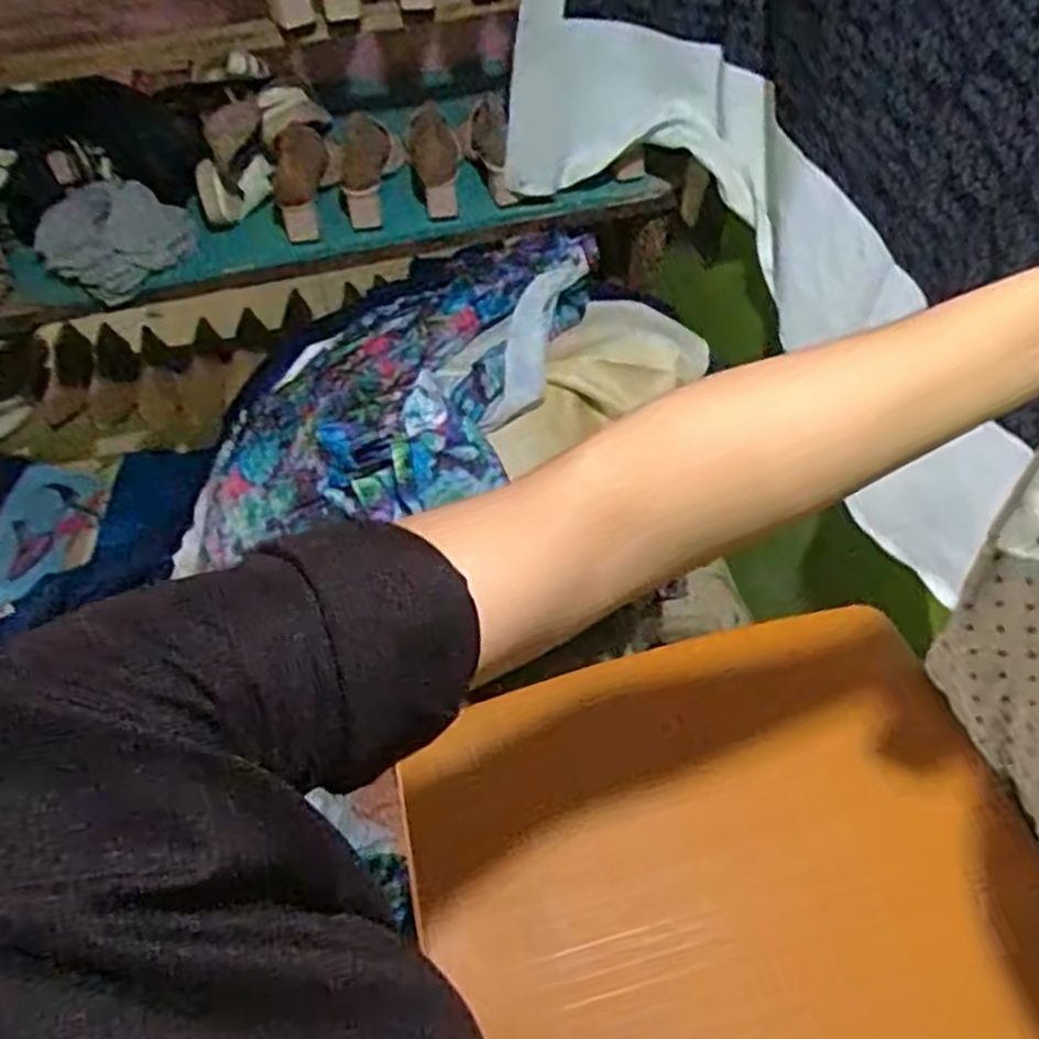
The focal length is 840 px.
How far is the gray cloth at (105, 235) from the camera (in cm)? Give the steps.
Edges: (47, 270), (152, 191)
True span: about 18.2 cm
Span in pixels = sqrt((152 - 47)^2 + (270 - 191)^2) = 131 px
Depth = focal length * true span / span in pixels = 840 * 18.2 / 131 = 116.7 cm
